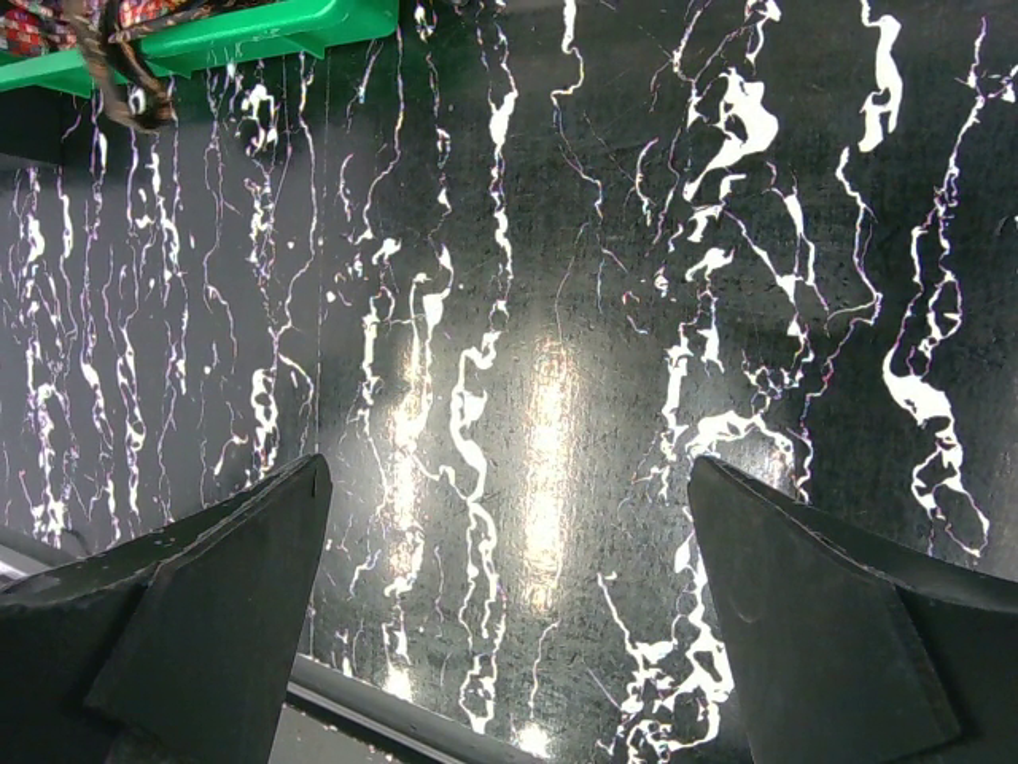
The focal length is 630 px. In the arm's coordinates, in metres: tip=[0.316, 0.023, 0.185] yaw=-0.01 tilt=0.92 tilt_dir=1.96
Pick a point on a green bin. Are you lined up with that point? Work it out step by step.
Green bin: pixel (280, 27)
Spot straight below the gripper: (675, 411)
Error right in the image ≈ -0.187 m
Error up in the image ≈ 0.199 m
Image right, in the arm's axes = (cos(yaw), sin(yaw)) = (cos(-0.01), sin(-0.01)) = (1.000, -0.010)
Image up, in the arm's axes = (-sin(yaw), cos(yaw)) = (0.010, 1.000)
Move = error right × image right + error up × image up = -0.187 × (1.000, -0.010) + 0.199 × (0.010, 1.000) = (-0.185, 0.201) m
New position = tip + move = (0.316, 0.023) + (-0.185, 0.201) = (0.131, 0.224) m
Distance to move = √((-0.185)² + 0.201²) = 0.273 m
Lined up (within 0.02 m)? 0.273 ≥ 0.02, so no
